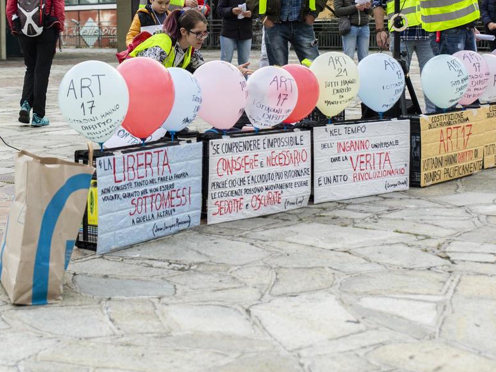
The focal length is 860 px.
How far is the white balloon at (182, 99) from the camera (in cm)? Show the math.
Opposite edges: (178, 67), (174, 132)
Actual size ≈ 33.1 cm
Apparent size = sqrt((178 - 174)^2 + (132 - 67)^2) = 65 px
Distance = focal length * actual size / apparent size = 860 * 33.1 / 65 = 437.9 cm
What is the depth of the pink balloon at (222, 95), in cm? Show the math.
Opposite edges: (219, 60), (219, 130)
Actual size ≈ 36.7 cm
Apparent size = 130 - 60 = 70 px
Distance = focal length * actual size / apparent size = 860 * 36.7 / 70 = 450.9 cm
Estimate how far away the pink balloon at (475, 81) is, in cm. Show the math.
Opposite edges: (466, 50), (471, 104)
Actual size ≈ 37.1 cm
Apparent size = sqrt((471 - 466)^2 + (104 - 50)^2) = 54 px
Distance = focal length * actual size / apparent size = 860 * 37.1 / 54 = 590.9 cm
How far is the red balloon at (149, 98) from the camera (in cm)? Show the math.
Opposite edges: (142, 57), (142, 139)
Actual size ≈ 39.9 cm
Apparent size = 139 - 57 = 82 px
Distance = focal length * actual size / apparent size = 860 * 39.9 / 82 = 418.5 cm
